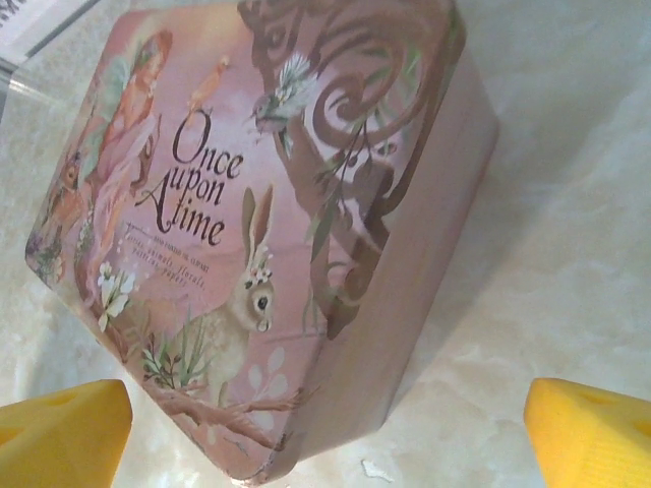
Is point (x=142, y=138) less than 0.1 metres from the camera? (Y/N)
N
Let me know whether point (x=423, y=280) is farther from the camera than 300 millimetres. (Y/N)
N
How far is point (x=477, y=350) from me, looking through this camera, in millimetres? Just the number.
178
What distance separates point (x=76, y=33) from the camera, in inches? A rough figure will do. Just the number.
21
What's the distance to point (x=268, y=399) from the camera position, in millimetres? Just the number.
131
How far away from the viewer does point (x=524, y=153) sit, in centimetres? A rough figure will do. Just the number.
19
